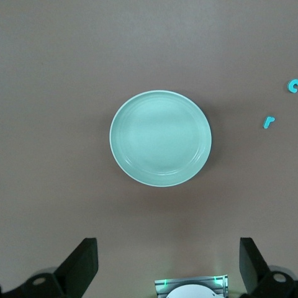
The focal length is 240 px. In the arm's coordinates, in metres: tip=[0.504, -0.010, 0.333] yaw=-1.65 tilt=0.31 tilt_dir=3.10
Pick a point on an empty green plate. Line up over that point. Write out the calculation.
Empty green plate: at (161, 139)
Going straight down, the gripper lands at: (176, 118)
Offset right in the picture ~ -0.032 m
Offset up in the picture ~ -0.043 m
Picture right, in the arm's axes = (cos(yaw), sin(yaw)) = (cos(-1.65), sin(-1.65)) = (-0.079, -0.997)
Picture up, in the arm's axes = (-sin(yaw), cos(yaw)) = (0.997, -0.079)
Move = offset right * picture right + offset up * picture up = -0.032 * (-0.079, -0.997) + (-0.043) * (0.997, -0.079) = (-0.040, 0.035) m
New position = tip + move = (0.504, -0.010) + (-0.040, 0.035) = (0.464, 0.025) m
Length of the move = sqrt((-0.040)**2 + 0.035**2) = 0.053 m
Lined up to begin with (within 0.02 m)? 0.053 >= 0.02, so no
